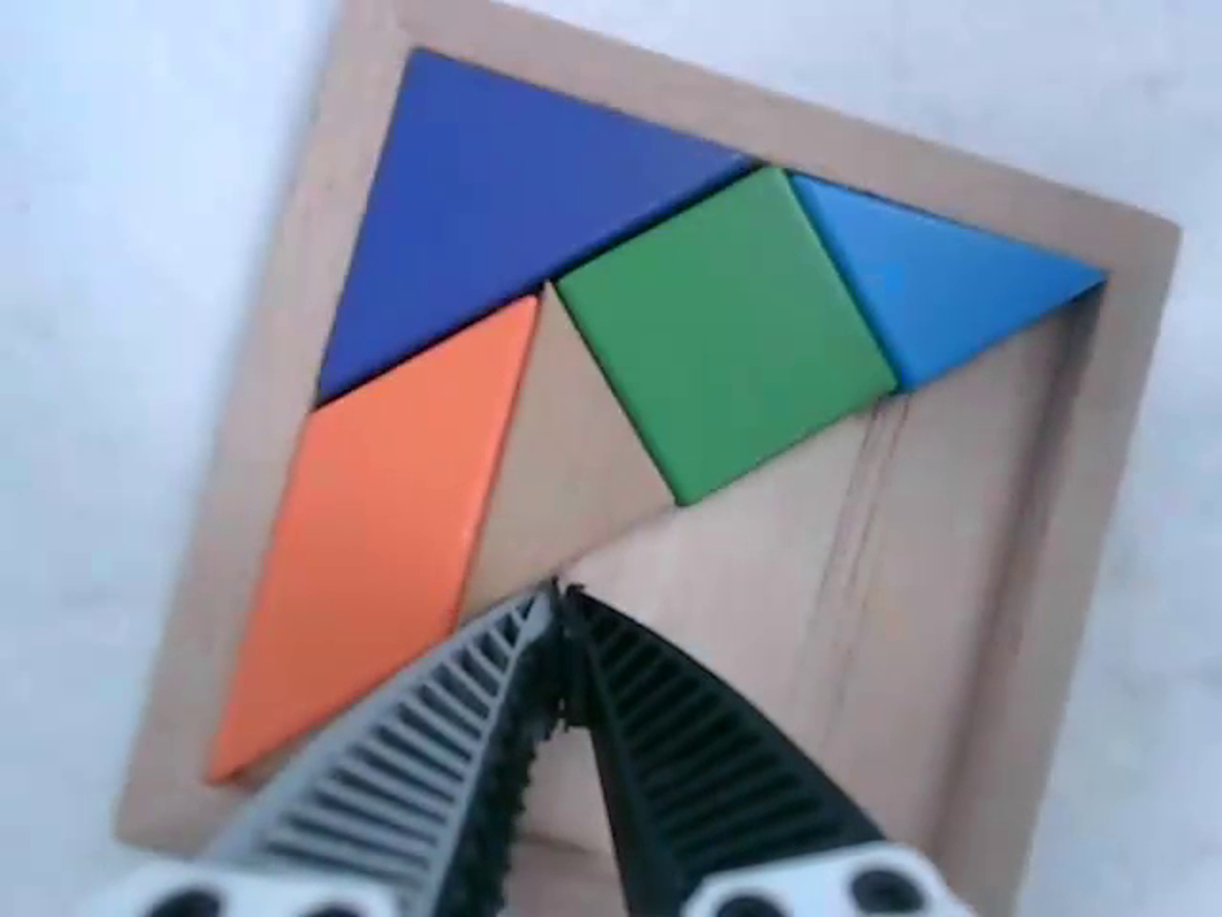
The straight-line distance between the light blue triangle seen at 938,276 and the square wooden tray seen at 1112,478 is 0.041 meters.
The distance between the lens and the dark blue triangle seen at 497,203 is 0.117 meters.
